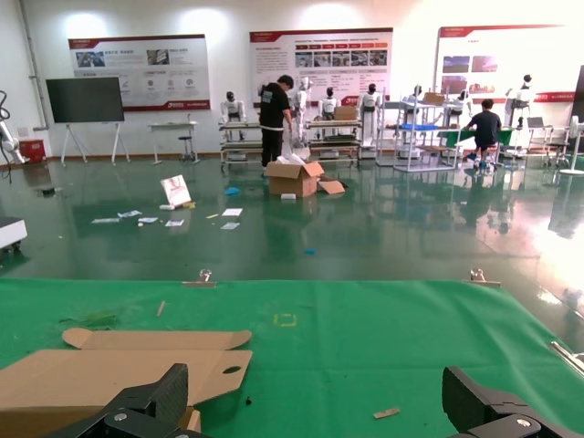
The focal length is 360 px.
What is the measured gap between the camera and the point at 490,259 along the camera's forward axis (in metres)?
3.001

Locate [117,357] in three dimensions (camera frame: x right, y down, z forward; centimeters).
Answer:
(-25.7, 19.8, 51.6)

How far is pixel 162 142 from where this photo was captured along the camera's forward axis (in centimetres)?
705.5

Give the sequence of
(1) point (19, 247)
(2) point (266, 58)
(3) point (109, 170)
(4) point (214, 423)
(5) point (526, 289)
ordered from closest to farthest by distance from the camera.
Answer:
(4) point (214, 423) < (5) point (526, 289) < (1) point (19, 247) < (3) point (109, 170) < (2) point (266, 58)

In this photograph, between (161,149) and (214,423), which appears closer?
(214,423)

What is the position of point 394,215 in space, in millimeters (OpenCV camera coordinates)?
(1126, -60, 4002)

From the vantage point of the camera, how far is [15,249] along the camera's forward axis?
2.813m

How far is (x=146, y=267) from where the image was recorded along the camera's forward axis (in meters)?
2.657

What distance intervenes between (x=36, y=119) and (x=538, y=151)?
948.1 centimetres

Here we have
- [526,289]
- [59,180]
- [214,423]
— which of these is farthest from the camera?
[59,180]

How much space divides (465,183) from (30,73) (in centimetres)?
769.5

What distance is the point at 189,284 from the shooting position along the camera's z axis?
0.758 meters

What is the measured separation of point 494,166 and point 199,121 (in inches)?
224.86

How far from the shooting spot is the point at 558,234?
3543 millimetres

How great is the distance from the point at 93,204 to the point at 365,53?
17.491 feet

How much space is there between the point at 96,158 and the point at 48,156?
0.832 metres

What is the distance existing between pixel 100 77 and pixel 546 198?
298.24 inches

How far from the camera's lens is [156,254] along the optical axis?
2899 mm

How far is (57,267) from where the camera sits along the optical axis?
2.619m

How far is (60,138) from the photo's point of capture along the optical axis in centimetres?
671.2

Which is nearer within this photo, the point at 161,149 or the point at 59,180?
the point at 59,180

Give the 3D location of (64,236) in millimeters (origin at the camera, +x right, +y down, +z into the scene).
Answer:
(-2094, 142, 3230)

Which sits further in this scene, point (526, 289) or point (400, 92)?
point (400, 92)
